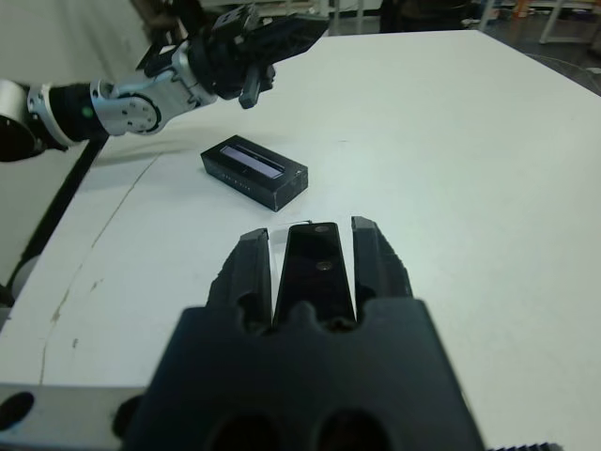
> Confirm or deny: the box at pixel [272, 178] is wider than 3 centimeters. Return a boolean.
True
